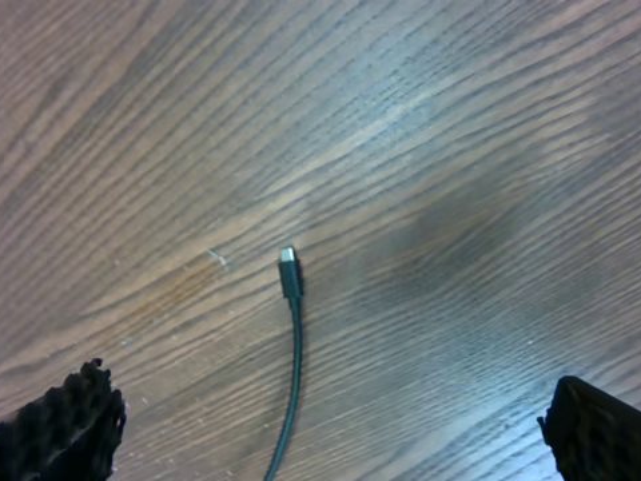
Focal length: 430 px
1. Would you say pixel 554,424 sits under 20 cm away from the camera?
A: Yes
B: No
A
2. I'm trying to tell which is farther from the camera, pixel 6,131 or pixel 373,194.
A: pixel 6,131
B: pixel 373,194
A
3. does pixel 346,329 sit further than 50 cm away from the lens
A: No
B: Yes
A
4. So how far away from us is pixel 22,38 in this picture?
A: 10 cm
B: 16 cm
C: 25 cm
C
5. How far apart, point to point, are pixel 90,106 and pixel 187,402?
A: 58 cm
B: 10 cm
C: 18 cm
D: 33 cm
C
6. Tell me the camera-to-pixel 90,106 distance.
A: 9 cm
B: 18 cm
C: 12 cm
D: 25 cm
D
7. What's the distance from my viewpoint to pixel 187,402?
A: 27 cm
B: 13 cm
A
